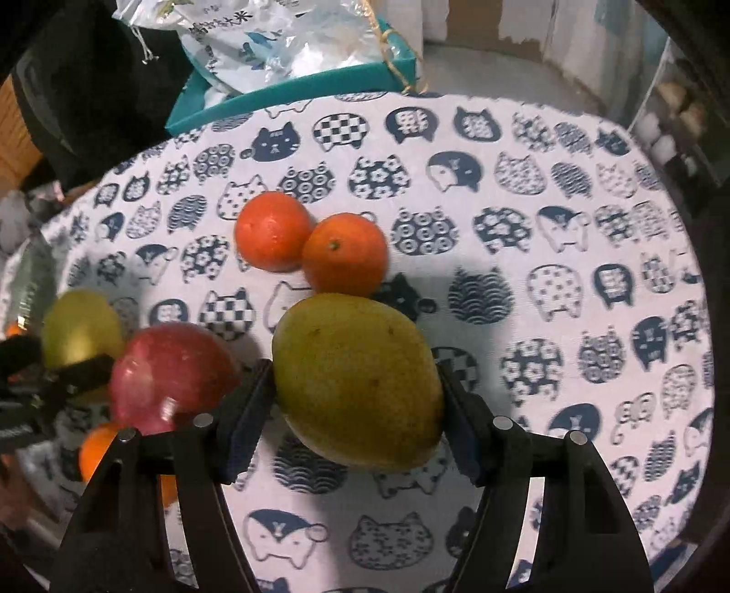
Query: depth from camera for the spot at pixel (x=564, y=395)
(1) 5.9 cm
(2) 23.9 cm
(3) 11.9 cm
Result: (3)
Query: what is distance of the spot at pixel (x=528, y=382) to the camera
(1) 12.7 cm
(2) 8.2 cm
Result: (1)
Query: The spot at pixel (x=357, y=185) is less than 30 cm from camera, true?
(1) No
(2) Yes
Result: (2)
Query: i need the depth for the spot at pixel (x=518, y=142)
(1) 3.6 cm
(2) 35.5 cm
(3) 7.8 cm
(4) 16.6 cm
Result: (4)
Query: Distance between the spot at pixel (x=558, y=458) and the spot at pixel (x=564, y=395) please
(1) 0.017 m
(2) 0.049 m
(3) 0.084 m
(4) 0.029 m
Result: (3)
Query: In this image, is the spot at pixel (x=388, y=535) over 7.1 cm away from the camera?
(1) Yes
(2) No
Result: (1)
